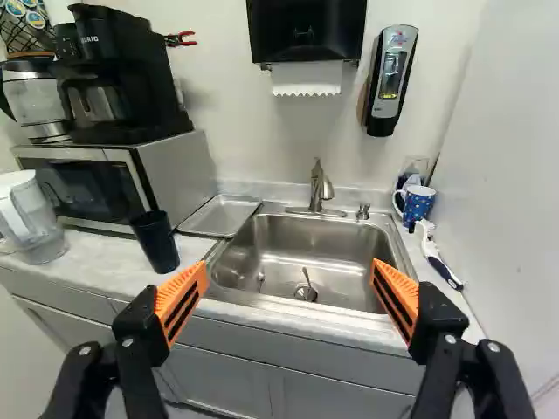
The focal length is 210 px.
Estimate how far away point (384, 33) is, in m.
0.592
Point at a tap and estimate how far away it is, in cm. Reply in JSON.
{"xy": [320, 185], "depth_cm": 65.4}
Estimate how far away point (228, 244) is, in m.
0.710
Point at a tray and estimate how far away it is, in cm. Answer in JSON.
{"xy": [220, 218], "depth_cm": 85.9}
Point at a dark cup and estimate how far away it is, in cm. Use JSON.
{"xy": [152, 226], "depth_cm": 51.5}
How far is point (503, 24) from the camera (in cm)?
45.8
